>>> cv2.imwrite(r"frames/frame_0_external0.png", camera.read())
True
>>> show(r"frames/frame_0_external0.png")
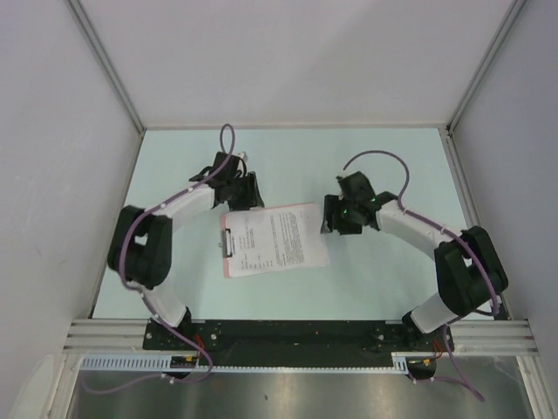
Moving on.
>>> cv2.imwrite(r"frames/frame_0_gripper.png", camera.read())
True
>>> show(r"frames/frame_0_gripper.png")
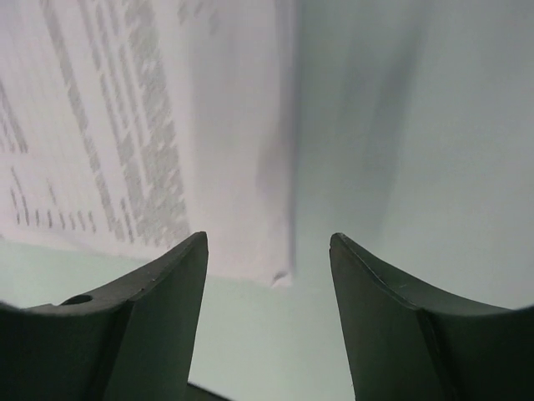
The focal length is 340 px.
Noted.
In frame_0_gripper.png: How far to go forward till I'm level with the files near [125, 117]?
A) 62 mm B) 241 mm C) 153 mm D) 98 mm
D)
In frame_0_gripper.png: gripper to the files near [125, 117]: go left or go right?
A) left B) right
A)
